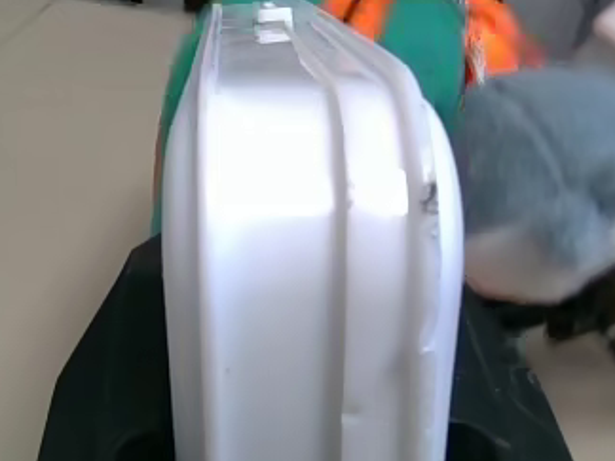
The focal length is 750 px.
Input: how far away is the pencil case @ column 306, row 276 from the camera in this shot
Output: Roughly 7.0 centimeters.
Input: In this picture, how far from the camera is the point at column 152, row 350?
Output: It's 8.7 centimeters away.
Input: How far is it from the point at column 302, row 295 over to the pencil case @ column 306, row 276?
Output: Straight line: 0.2 centimeters.
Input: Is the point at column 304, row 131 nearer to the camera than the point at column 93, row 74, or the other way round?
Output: The point at column 304, row 131 is the nearer one.
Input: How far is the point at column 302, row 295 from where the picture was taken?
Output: 7.0 centimeters or so.
